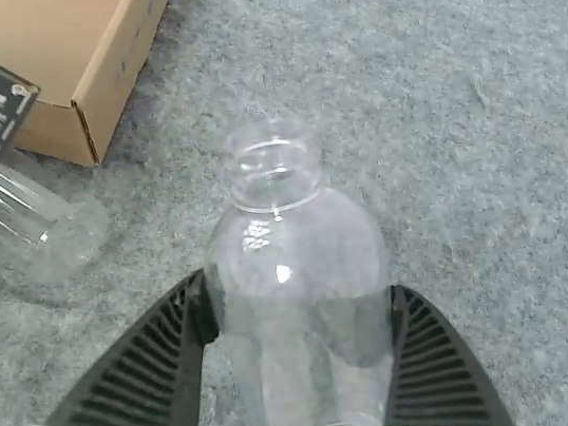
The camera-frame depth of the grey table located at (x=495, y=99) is 13.2 in.
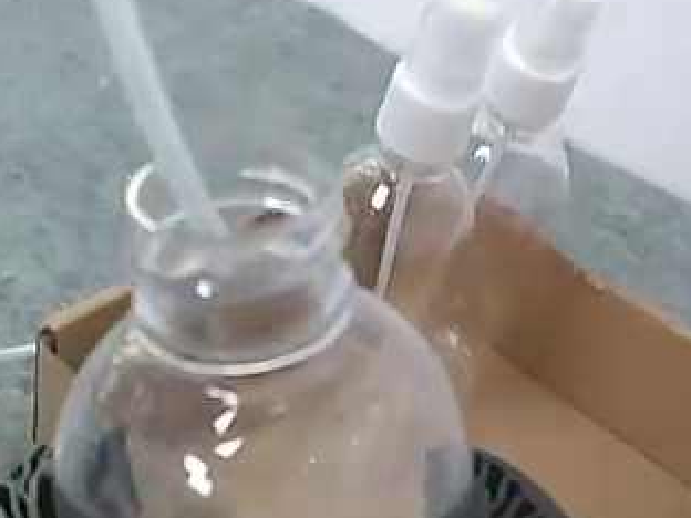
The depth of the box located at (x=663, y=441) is 12.9 in.
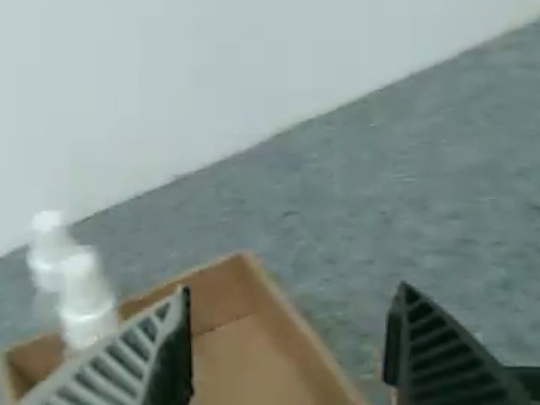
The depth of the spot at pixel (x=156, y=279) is 17.3 in.
